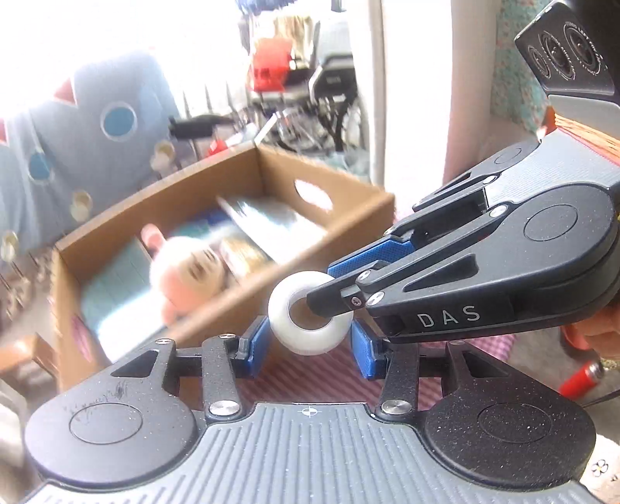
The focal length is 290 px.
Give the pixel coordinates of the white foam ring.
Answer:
(310,318)

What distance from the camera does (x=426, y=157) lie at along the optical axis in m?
0.995

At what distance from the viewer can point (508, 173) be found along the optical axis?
11.4 centimetres

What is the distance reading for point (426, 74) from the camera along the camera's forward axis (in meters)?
0.793

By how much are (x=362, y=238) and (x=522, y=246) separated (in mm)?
221

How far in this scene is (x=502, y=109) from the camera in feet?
3.400

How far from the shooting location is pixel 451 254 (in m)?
0.093

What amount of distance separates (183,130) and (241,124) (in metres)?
0.343

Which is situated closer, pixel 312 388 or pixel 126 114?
pixel 312 388

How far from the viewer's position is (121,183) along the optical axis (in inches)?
55.53

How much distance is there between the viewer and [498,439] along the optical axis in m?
0.042

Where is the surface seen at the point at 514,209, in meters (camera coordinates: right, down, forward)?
(0.074, -0.017, 0.087)

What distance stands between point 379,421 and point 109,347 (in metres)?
0.338

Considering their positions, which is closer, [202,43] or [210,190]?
[210,190]

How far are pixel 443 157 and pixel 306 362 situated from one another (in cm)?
93.9

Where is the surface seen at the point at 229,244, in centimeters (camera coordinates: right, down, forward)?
(-10.7, -1.5, 37.3)

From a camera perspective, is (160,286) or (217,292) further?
(217,292)

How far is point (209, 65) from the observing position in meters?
1.441
